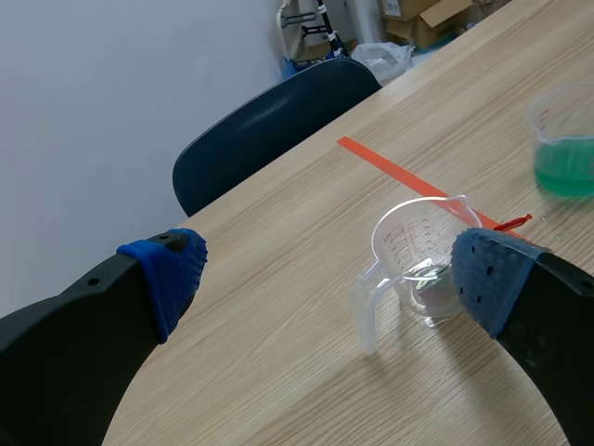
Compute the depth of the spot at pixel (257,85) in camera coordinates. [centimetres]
170.6 cm
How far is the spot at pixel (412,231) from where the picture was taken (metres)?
0.362 m
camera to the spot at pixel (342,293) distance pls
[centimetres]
40.9 cm
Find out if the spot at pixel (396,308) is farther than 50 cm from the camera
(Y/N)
N
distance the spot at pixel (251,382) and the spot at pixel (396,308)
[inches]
6.6 in
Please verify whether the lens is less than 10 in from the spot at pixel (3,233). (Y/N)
N
